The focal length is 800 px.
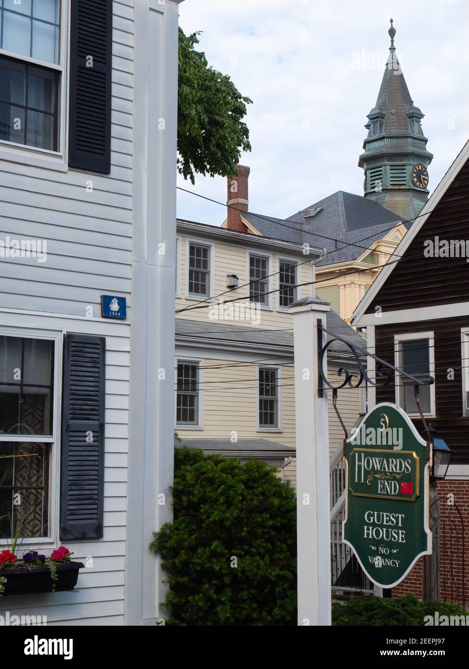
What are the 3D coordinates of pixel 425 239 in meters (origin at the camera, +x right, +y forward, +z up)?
(4.31, 18.17, 2.15)

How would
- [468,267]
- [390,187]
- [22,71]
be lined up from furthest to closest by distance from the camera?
[390,187] > [468,267] > [22,71]

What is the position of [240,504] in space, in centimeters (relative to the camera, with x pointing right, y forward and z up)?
(5, 741, -156)

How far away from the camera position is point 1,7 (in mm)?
7230

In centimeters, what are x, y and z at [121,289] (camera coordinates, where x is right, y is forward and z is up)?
(-108, 769, 43)

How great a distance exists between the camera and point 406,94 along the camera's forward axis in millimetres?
72188

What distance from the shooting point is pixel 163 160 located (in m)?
8.18

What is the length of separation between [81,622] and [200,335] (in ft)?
54.3

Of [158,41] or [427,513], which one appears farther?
[158,41]

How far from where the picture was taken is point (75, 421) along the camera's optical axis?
7172 mm

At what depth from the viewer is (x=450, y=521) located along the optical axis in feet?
54.9

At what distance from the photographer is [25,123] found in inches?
288

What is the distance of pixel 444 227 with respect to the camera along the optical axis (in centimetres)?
1792

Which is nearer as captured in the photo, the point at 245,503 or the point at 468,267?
the point at 245,503

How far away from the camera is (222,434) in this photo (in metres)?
23.4

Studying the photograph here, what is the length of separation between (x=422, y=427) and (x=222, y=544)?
1174cm

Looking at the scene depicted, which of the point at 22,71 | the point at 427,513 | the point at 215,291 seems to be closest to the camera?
the point at 427,513

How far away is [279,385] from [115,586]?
1797 centimetres

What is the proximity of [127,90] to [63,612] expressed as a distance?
4968 millimetres

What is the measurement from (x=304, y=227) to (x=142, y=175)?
3929 centimetres

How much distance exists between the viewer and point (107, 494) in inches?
288

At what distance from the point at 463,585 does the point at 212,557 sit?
26.8 ft

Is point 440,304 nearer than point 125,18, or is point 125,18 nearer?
point 125,18
